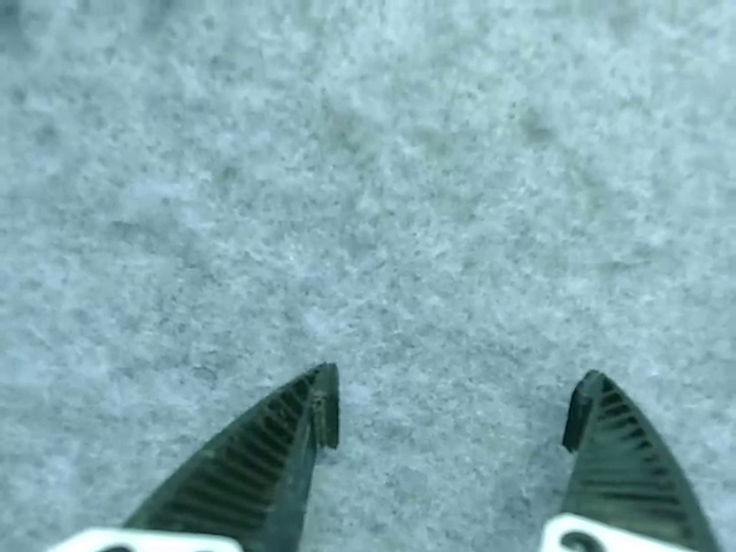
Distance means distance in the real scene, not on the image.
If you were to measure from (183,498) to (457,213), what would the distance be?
0.268 ft

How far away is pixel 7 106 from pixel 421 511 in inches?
5.26

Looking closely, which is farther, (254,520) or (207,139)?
(207,139)

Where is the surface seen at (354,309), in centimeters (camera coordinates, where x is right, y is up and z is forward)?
(-0.6, -0.8, 12.2)

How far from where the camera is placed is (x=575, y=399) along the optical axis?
0.112 m

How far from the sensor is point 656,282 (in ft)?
0.419

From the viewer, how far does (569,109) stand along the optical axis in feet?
0.412

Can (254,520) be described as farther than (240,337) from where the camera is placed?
No

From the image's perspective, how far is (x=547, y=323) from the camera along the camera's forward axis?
0.412 ft

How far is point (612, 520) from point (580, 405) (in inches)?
1.21

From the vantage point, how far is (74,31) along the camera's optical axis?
11.8 cm

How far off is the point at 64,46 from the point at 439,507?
138mm

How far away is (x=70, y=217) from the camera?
0.387 ft

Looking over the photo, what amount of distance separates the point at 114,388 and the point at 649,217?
13.3 cm

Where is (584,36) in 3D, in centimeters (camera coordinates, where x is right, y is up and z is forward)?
(5.0, 5.8, 12.6)

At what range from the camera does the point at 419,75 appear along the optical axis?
4.83 inches

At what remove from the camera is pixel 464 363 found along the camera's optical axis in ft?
0.407

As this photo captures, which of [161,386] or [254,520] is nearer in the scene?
[254,520]

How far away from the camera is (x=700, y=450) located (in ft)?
0.424

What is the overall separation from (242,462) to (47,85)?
3.76 inches

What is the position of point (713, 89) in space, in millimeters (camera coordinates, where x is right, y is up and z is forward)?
(83, 47, 129)
